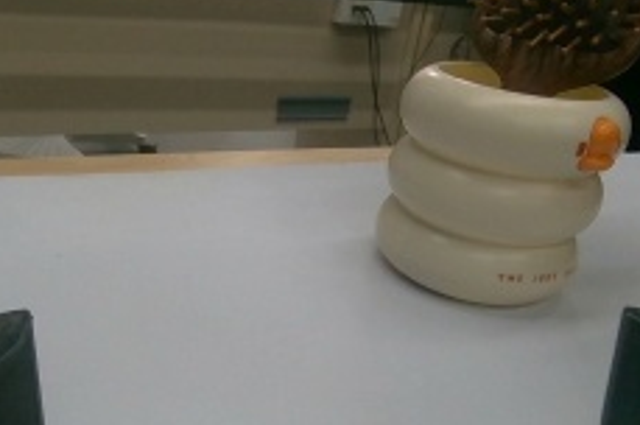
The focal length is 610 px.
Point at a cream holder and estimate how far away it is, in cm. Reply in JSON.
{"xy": [498, 160], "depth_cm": 25.8}
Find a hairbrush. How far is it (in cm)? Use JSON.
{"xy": [568, 15], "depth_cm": 26.4}
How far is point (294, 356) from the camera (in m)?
0.247
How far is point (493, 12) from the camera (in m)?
0.283
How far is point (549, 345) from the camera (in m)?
0.274
